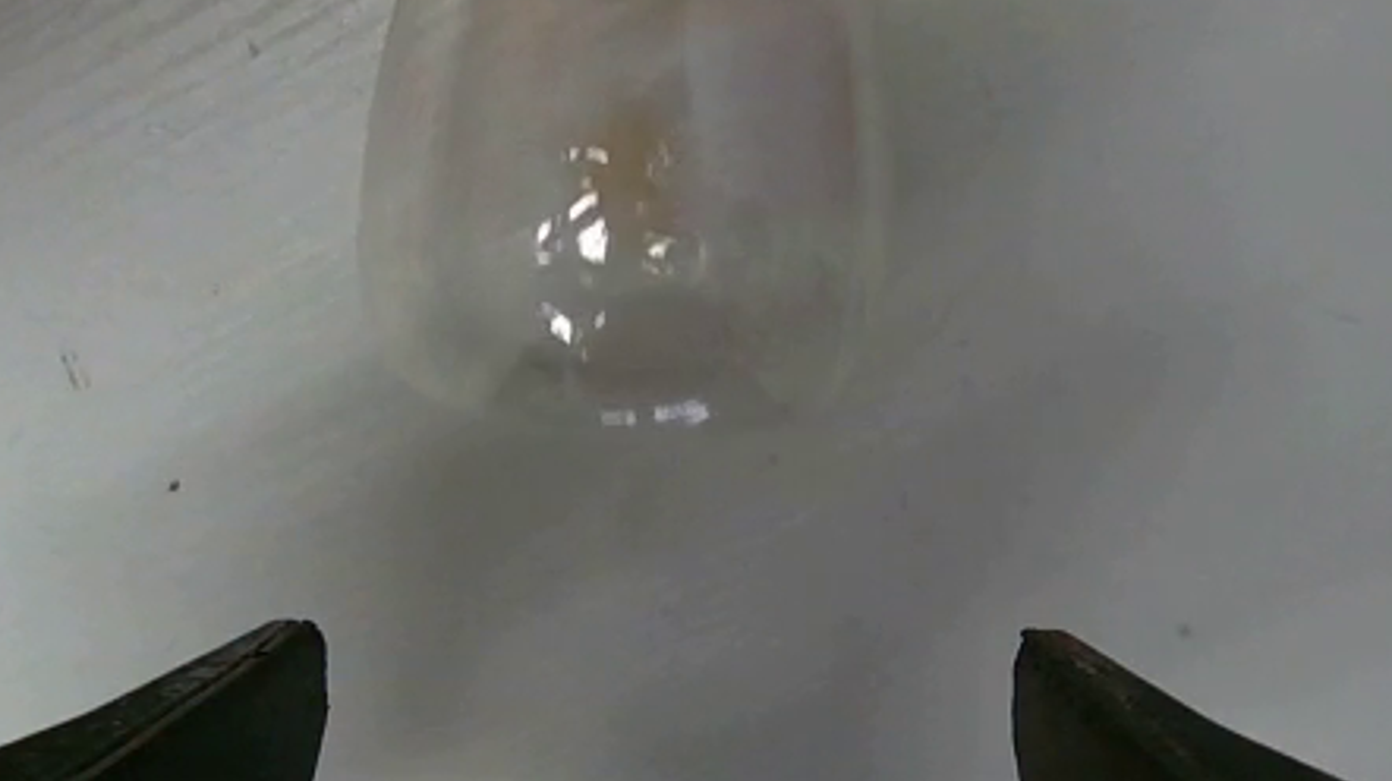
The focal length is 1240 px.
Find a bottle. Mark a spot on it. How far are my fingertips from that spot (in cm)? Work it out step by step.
Where the fingertips would meet: pixel (662, 655), depth ≈ 14.9 cm
Bottle: pixel (621, 203), depth ≈ 19.1 cm
Ahead = object depth - fingertip depth = 19.1 - 14.9 = 4.2 cm
Right of the fingertips ≈ -0.8 cm
Down from the fingertips ≈ -6.5 cm
Straight-line distance = sqrt(ahead^2 + right^2 + down^2) = sqrt(4.2^2 + (-0.8)^2 + (-6.5)^2) = 7.8 cm
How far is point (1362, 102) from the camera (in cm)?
19.9
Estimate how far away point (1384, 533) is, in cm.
23.2
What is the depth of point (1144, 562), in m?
0.23
